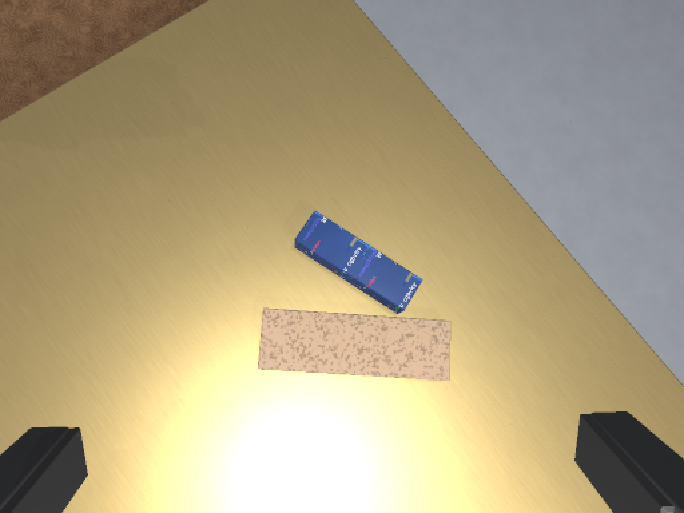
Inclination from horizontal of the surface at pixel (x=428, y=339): 0°
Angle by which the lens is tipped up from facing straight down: 13°
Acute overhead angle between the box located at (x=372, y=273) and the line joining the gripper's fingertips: 34°
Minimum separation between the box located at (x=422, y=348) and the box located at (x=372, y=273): 0.4 cm
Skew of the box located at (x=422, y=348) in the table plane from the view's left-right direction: 3°
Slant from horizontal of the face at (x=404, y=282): 0°
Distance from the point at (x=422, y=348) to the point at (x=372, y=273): 7.1 cm
